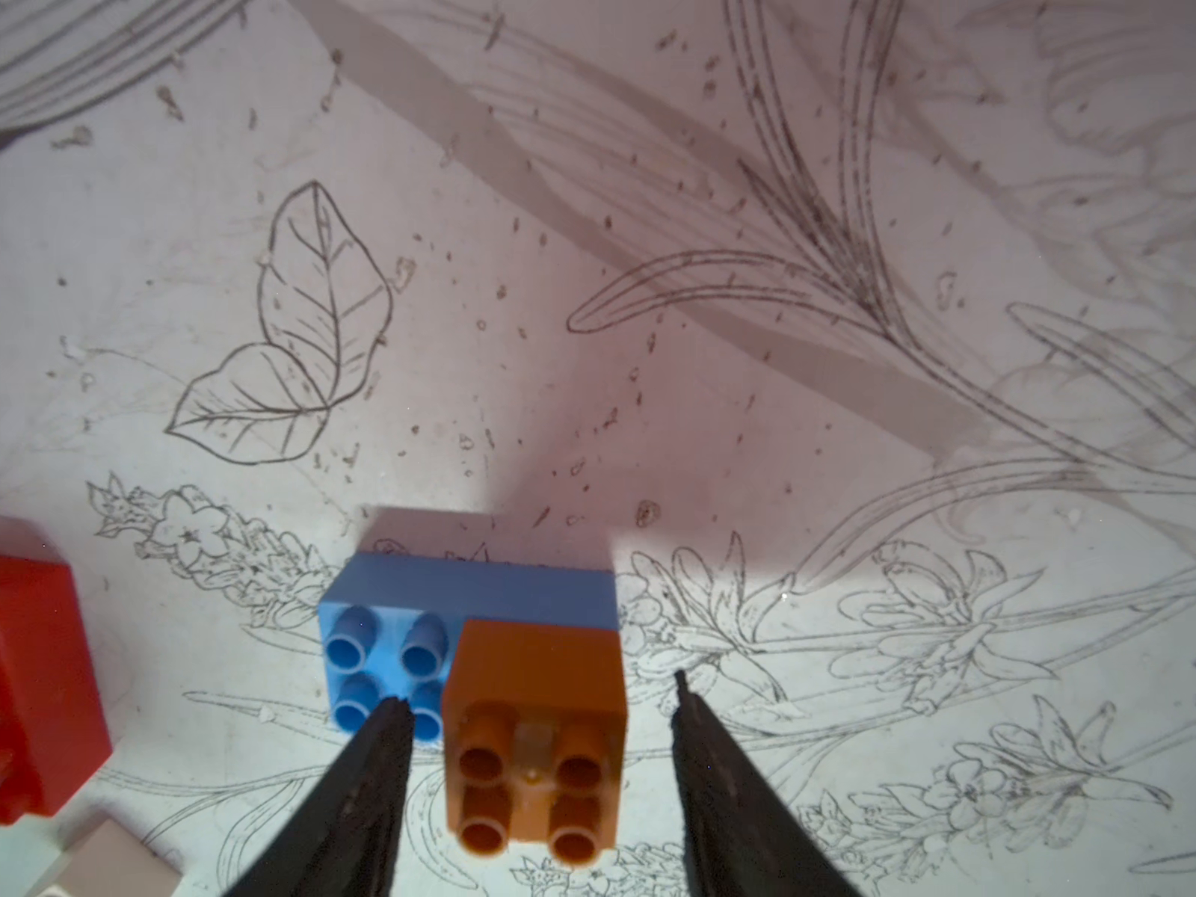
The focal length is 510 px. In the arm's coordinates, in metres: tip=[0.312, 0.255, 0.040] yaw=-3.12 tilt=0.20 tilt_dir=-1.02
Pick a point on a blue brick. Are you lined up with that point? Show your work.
Blue brick: at (454, 589)
Going straight down, the gripper lands at: (542, 726)
Error right in the picture ≈ -0.022 m
Error up in the picture ≈ 0.014 m
Picture right, in the arm's axes = (cos(yaw), sin(yaw)) = (cos(-3.12), sin(-3.12)) = (-1.000, -0.022)
Picture up, in the arm's axes = (-sin(yaw), cos(yaw)) = (0.022, -1.000)
Move = error right × picture right + error up × picture up = -0.022 × (-1.000, -0.022) + 0.014 × (0.022, -1.000) = (0.022, -0.014) m
Goal = tip + move = (0.312, 0.255) + (0.022, -0.014) = (0.334, 0.241) m
Distance to move = √(0.022² + (-0.014)²) = 0.026 m
Lined up (within 0.02 m)? 0.026 ≥ 0.02, so no
